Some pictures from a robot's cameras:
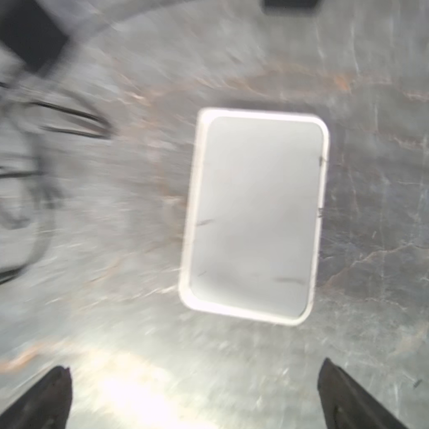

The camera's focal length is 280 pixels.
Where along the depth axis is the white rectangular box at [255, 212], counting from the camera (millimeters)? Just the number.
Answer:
152
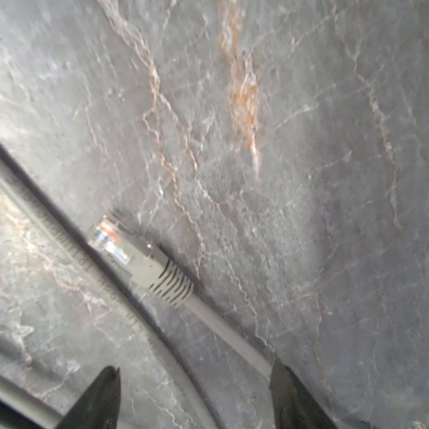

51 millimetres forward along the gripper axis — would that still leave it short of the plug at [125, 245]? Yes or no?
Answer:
No
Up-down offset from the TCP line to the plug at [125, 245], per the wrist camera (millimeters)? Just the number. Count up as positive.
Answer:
33
